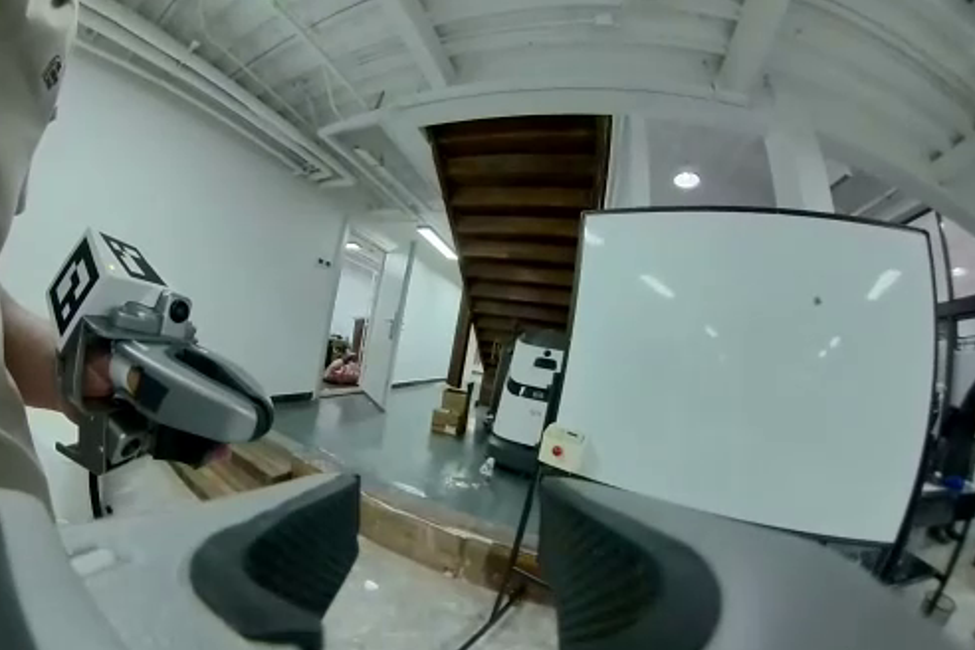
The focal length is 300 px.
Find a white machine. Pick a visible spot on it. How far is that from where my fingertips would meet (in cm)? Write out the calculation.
Where the fingertips would meet: pixel (430, 473), depth ≈ 10.7 cm
White machine: pixel (536, 359), depth ≈ 208.6 cm
Ahead = object depth - fingertip depth = 208.6 - 10.7 = 197.9 cm
Right of the fingertips ≈ 62.3 cm
Down from the fingertips ≈ 14.2 cm
Total distance = sqrt(ahead^2 + right^2 + down^2) = sqrt(197.9^2 + 62.3^2 + 14.2^2) = 208.0 cm
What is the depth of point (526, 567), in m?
1.158
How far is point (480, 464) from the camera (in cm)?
219.1
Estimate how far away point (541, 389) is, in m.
2.040
